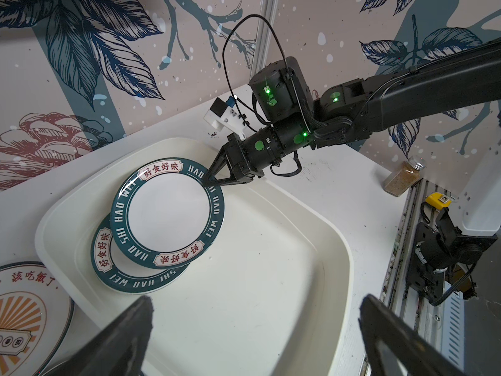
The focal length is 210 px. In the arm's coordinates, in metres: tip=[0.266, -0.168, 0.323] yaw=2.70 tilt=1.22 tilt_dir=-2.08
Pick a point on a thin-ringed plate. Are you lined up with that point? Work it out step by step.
Thin-ringed plate: pixel (166, 212)
Going straight down, the gripper lands at: (219, 368)
Gap right in the picture ≈ -0.120 m
Gap up in the picture ≈ 0.201 m
Picture right, in the arm's axes = (cos(yaw), sin(yaw)) = (cos(2.70), sin(2.70)) = (-0.904, 0.427)
Picture up, in the arm's axes = (-sin(yaw), cos(yaw)) = (-0.427, -0.904)
Move = gap right × picture right + gap up × picture up = -0.120 × (-0.904, 0.427) + 0.201 × (-0.427, -0.904) = (0.023, -0.233) m
New position = tip + move = (0.266, -0.168) + (0.023, -0.233) = (0.289, -0.401) m
Distance to move = √(0.023² + (-0.233)²) = 0.234 m
Lined up (within 0.02 m)? 0.234 ≥ 0.02, so no
